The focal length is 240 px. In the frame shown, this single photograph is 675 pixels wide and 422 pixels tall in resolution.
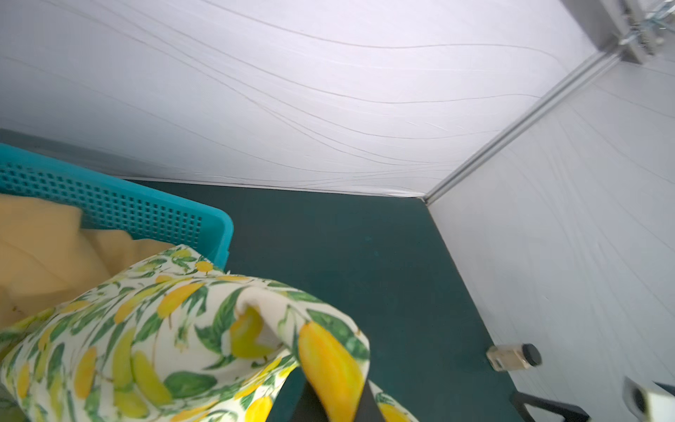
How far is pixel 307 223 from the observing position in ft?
1.886

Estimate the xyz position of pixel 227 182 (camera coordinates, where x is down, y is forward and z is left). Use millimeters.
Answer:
(-43, 512, 230)

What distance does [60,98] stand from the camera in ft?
0.967

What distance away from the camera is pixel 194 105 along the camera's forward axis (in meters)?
0.353

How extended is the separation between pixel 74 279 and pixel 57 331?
198 mm

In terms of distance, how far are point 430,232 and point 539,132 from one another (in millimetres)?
371

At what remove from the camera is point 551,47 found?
1.525ft

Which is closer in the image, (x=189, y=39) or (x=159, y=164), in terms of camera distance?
(x=189, y=39)

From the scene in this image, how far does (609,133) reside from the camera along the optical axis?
0.505 m

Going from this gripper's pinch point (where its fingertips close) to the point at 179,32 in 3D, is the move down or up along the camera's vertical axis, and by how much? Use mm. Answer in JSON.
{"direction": "up", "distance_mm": 240}

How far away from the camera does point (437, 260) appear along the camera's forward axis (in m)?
0.704

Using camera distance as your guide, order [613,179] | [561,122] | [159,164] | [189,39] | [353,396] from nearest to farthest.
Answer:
[353,396] < [189,39] < [159,164] < [613,179] < [561,122]

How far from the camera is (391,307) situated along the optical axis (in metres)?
0.552

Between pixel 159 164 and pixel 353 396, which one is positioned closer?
pixel 353 396

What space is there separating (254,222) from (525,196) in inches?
27.41

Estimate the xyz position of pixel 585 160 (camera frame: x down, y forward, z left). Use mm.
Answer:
(-90, 534, -571)

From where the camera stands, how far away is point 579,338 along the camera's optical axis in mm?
536

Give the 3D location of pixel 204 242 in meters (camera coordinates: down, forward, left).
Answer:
(0.061, 0.393, 0.217)

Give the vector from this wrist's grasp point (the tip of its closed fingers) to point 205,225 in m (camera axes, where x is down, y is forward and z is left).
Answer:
(-0.019, 0.280, 0.203)

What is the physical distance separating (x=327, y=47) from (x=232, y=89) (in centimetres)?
15.3

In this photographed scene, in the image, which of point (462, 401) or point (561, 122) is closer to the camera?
point (462, 401)

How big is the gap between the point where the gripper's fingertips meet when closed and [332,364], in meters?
0.025

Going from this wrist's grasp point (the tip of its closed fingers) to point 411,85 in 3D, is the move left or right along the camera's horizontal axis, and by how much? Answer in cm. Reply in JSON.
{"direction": "right", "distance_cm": 14.6}

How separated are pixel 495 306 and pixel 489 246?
0.159m

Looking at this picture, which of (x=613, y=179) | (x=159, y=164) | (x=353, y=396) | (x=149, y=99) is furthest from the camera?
(x=613, y=179)

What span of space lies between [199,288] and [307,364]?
0.242 feet

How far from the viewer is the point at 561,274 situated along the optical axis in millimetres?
564
